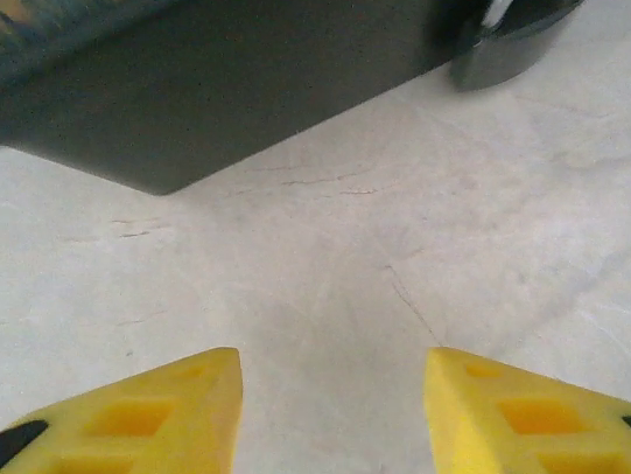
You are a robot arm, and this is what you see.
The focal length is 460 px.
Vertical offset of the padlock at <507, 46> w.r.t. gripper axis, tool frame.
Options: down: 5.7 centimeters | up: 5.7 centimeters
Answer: up: 5.7 centimeters
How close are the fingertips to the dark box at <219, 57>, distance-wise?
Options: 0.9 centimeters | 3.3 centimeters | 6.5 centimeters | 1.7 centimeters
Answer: 6.5 centimeters
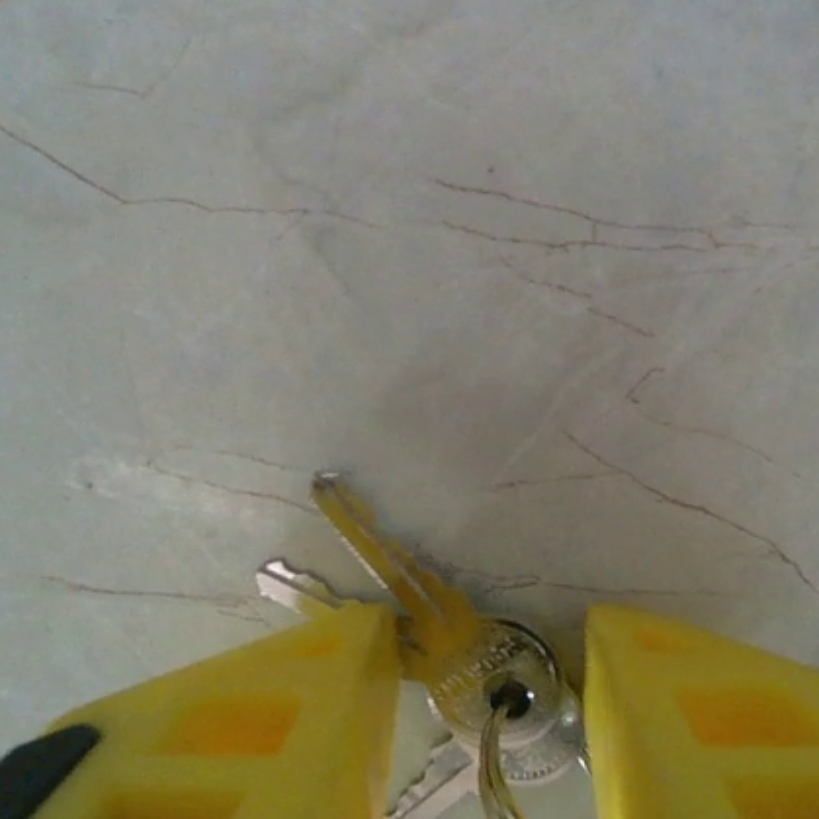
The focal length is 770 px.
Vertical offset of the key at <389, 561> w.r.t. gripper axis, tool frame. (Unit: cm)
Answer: up: 0.9 centimeters
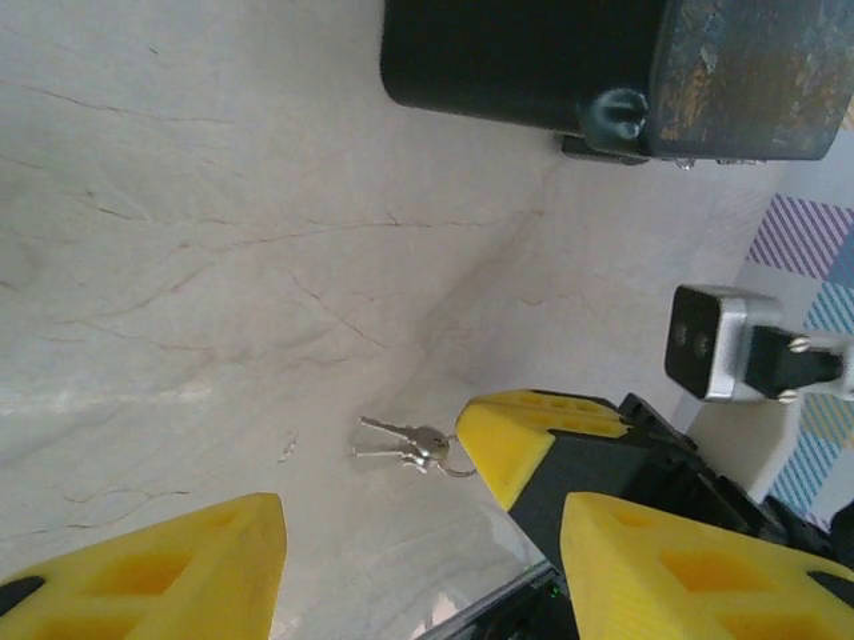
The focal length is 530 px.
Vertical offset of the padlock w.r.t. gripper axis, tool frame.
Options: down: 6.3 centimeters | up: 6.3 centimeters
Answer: up: 6.3 centimeters
